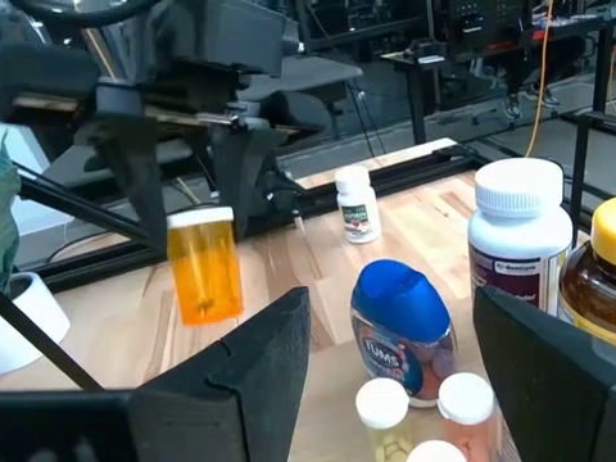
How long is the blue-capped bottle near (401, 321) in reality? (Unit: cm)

9.5

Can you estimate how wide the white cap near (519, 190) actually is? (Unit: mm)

48

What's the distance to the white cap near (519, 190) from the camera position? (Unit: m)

0.235

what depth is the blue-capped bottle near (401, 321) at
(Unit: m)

0.232

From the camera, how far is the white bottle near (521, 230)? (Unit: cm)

24.2

